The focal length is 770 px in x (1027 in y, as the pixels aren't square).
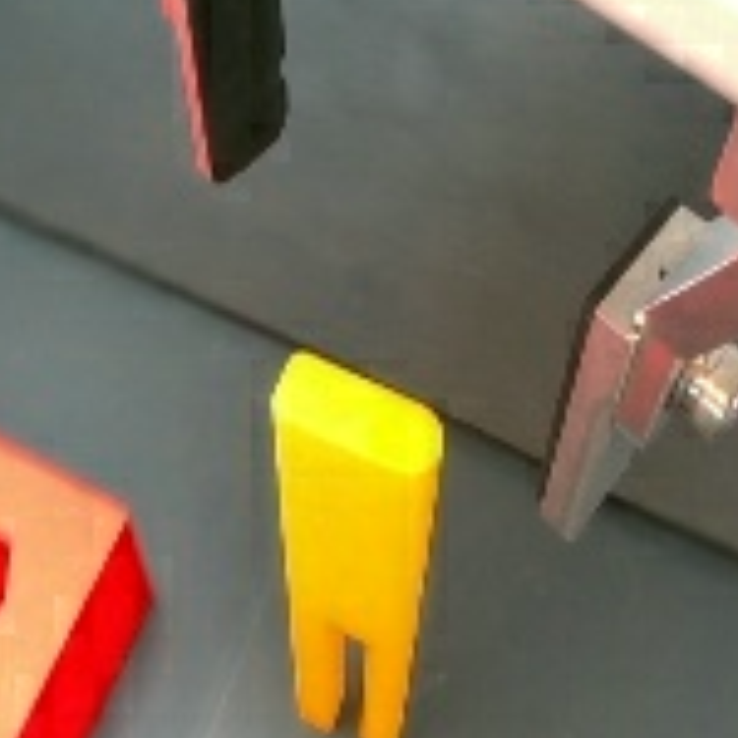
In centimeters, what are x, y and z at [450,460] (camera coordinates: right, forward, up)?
(3.7, 35.0, -3.2)

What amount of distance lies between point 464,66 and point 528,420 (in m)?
0.12

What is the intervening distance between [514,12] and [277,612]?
212 mm

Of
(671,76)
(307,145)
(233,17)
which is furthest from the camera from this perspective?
(307,145)

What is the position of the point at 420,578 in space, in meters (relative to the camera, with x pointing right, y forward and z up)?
(0.014, 0.204, -0.042)

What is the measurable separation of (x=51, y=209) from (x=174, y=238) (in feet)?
0.24

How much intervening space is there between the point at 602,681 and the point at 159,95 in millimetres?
285

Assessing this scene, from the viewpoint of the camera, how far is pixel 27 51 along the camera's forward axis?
39.7 cm

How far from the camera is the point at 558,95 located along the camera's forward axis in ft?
1.07

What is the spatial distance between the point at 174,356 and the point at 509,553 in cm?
17.4

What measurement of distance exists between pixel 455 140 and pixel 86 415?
0.633 feet

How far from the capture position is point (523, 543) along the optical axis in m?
0.33

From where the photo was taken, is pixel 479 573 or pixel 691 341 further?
pixel 479 573

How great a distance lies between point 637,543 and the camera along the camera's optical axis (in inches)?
13.11

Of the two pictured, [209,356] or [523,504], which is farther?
[209,356]

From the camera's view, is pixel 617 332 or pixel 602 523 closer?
pixel 617 332

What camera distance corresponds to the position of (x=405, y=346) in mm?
356

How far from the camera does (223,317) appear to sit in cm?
38.7

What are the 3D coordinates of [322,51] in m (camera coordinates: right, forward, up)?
(-0.021, 0.354, 0.107)

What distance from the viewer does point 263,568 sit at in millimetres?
321

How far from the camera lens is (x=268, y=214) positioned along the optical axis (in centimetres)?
36.9

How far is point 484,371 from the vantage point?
0.35m

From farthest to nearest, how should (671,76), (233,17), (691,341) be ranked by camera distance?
(671,76)
(233,17)
(691,341)
